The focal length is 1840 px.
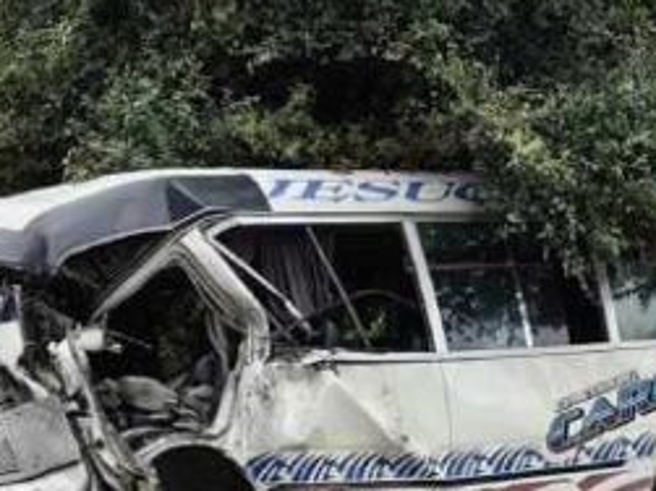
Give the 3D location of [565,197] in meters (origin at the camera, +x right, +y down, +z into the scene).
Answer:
(1.30, -0.27, 10.06)

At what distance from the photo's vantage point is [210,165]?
10762 millimetres

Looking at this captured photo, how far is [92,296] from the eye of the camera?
906 centimetres

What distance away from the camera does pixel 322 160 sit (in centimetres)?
1086

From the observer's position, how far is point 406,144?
35.4 feet

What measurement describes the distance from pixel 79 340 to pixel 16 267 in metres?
0.45

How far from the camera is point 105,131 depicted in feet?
35.9

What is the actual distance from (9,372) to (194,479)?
1017mm

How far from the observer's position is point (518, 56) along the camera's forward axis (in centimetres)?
1131

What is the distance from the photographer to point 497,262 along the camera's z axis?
10269 millimetres

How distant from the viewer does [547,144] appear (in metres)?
10.3

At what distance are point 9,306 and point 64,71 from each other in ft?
9.98

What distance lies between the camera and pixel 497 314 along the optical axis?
10120mm

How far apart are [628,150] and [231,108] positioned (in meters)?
2.35

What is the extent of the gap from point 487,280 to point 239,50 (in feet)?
7.05

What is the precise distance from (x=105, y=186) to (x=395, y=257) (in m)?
1.73

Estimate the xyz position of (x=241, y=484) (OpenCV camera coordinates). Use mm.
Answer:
(-412, 1144, 8788)

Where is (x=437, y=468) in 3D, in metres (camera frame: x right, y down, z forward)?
(0.57, 1.16, 9.50)
